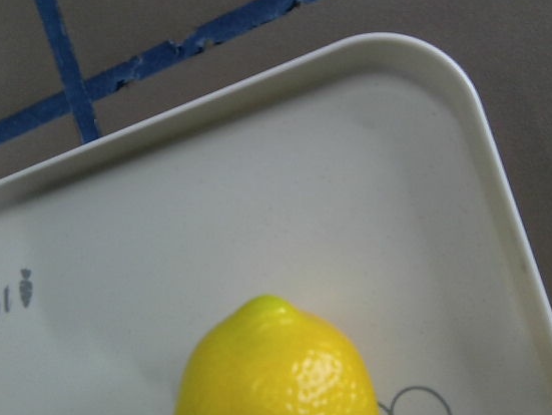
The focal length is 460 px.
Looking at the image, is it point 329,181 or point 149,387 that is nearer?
point 329,181

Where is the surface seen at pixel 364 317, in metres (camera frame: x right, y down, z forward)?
(0.032, 0.040, 0.171)

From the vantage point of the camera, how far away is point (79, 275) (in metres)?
0.198

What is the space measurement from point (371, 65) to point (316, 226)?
6.0 cm

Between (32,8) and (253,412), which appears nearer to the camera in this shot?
(253,412)

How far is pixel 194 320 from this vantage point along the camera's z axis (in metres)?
0.186

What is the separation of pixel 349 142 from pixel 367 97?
0.017 m

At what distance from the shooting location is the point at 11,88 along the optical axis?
202mm

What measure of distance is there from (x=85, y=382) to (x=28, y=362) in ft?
0.098

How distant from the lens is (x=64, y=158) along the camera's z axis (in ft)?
0.602

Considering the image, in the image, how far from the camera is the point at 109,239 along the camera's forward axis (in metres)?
0.193

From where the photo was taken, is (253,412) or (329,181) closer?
(253,412)

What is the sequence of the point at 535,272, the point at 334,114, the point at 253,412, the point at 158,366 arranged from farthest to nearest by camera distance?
the point at 158,366 > the point at 334,114 > the point at 535,272 > the point at 253,412

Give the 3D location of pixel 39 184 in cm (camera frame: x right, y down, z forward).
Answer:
(-10.0, -1.0, 19.5)

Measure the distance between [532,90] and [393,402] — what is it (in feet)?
0.390

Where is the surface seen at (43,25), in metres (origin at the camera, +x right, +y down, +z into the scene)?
(-0.100, -0.079, 0.196)

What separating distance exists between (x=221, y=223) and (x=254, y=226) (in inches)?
0.53

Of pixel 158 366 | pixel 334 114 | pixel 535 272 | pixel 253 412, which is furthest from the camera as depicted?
pixel 158 366

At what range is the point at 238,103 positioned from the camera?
0.173 meters

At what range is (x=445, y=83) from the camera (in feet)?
0.508

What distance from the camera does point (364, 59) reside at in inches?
6.32

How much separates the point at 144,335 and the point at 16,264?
0.069m

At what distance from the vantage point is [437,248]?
6.42 inches
